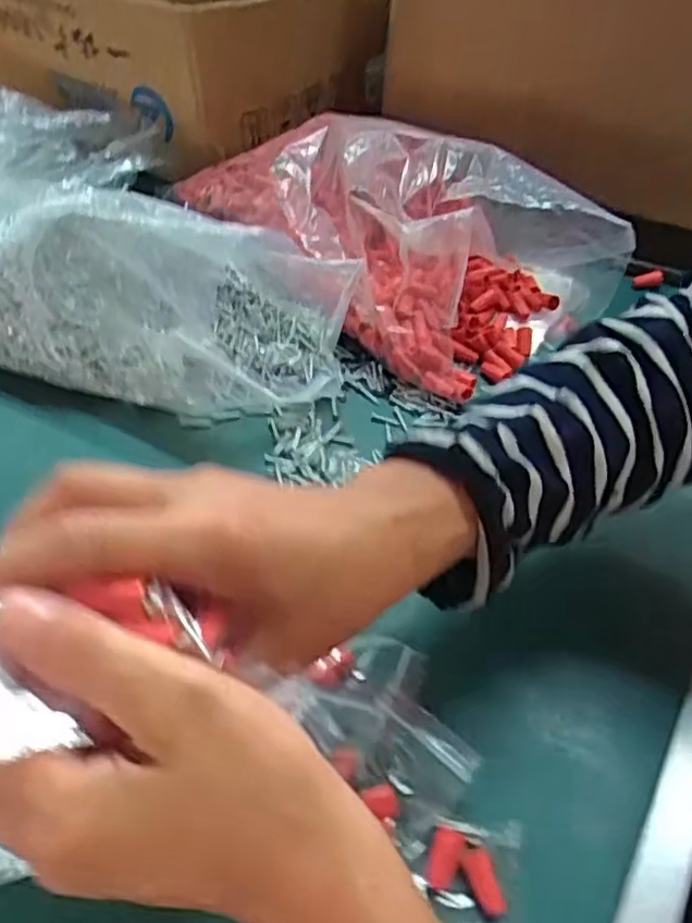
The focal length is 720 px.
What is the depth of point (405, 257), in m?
0.501
